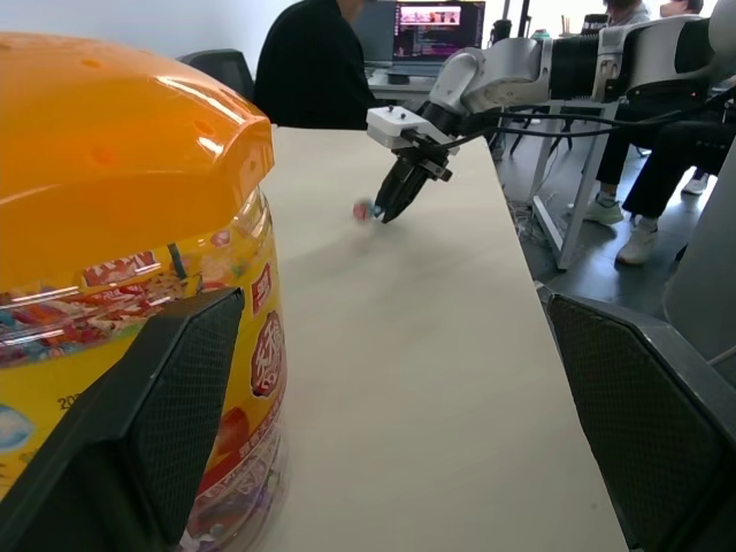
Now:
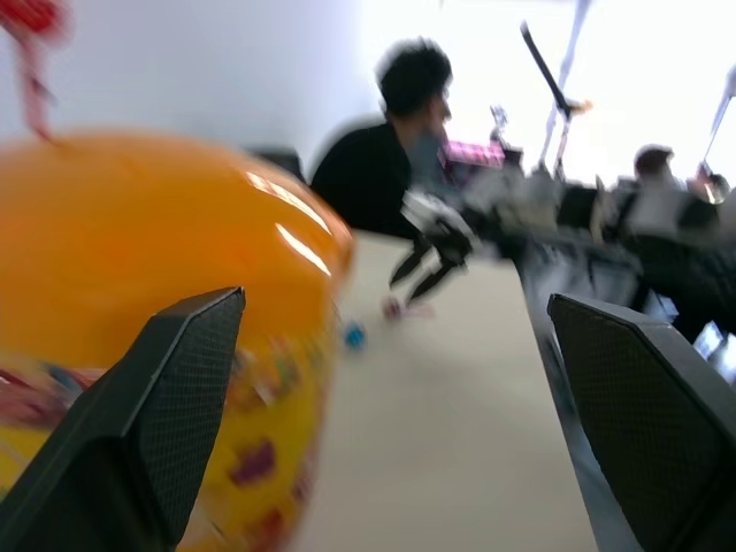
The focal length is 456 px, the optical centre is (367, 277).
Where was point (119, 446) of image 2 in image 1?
on the gripper
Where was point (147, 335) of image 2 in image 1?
on the gripper
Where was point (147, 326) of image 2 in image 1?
on the gripper
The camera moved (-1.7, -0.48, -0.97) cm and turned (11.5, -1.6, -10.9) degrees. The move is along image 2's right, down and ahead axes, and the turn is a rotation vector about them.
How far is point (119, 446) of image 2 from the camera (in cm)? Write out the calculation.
Same point in image 1: it moves with the camera, so can't triangulate
Depth by eye ≈ 5.6 cm
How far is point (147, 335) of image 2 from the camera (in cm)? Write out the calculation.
Same point in image 1: it moves with the camera, so can't triangulate
Depth by eye ≈ 7.0 cm
